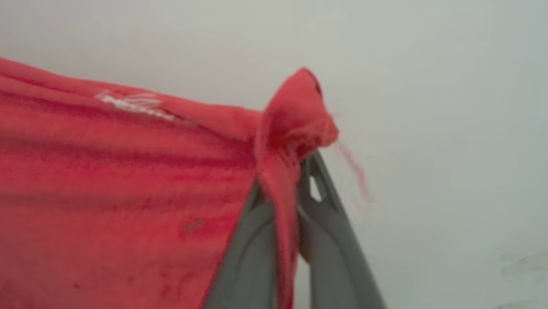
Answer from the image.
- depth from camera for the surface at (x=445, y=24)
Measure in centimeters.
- 27.5 cm or so.
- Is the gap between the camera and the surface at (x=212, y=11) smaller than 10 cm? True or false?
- false
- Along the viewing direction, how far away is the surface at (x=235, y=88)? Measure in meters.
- The camera is 0.314 m from the surface at (x=235, y=88).
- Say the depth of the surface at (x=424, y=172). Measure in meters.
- That's 0.356 m.
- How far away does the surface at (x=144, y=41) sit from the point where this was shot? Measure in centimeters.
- Roughly 29.4 cm from the viewpoint.
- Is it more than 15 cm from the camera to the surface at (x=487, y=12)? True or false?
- true
